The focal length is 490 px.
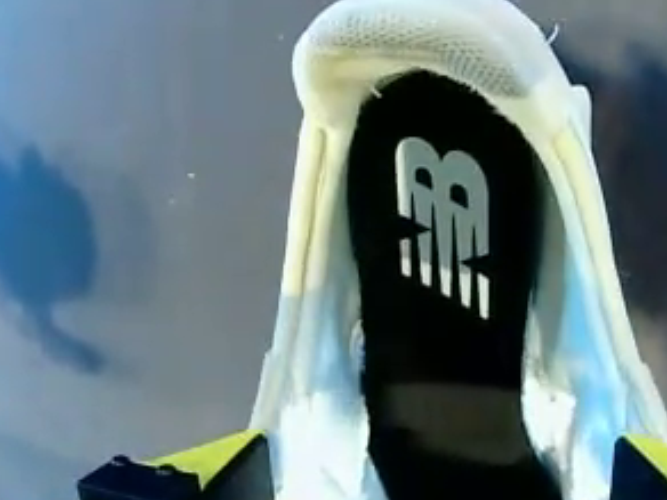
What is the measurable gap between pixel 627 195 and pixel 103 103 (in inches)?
10.38

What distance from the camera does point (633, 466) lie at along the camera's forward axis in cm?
7.8

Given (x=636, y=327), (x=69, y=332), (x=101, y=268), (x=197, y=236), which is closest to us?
(x=636, y=327)

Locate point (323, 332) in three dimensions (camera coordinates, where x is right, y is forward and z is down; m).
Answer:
(-0.003, 0.123, 0.021)

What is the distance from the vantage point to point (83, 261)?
266 millimetres

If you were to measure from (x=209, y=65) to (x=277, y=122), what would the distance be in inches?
1.91

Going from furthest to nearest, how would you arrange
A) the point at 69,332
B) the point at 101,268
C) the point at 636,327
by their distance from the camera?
the point at 69,332 > the point at 101,268 > the point at 636,327

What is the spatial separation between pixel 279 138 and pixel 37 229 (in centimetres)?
19.3

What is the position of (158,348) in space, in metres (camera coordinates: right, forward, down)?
(-0.099, 0.254, 0.053)

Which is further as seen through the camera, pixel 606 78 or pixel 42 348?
pixel 42 348

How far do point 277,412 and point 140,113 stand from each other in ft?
0.606

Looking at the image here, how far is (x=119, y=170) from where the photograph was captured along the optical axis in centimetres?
24.3

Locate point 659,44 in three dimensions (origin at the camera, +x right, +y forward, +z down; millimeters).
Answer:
(122, 145, -83)

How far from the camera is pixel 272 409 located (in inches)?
4.41

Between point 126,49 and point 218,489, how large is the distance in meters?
0.231

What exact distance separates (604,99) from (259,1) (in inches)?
6.13

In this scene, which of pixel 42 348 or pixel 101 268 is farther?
pixel 42 348

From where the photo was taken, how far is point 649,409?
92 mm

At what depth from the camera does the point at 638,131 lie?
0.507ft

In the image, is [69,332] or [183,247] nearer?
[183,247]

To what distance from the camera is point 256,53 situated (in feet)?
0.671

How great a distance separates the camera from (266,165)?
0.211 metres

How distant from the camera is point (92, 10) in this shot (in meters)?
0.237
